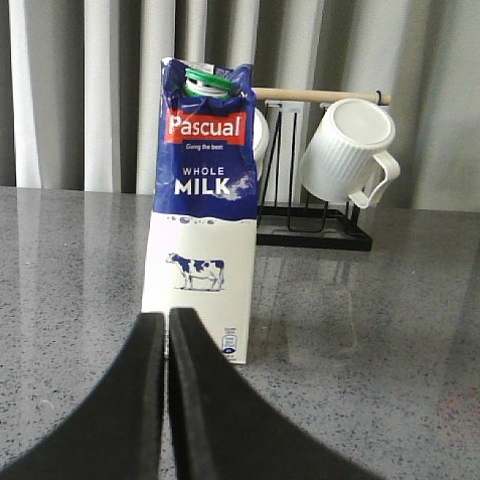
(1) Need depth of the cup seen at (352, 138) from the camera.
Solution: 0.519m.
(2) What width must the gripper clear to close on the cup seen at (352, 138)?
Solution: 0.096m.
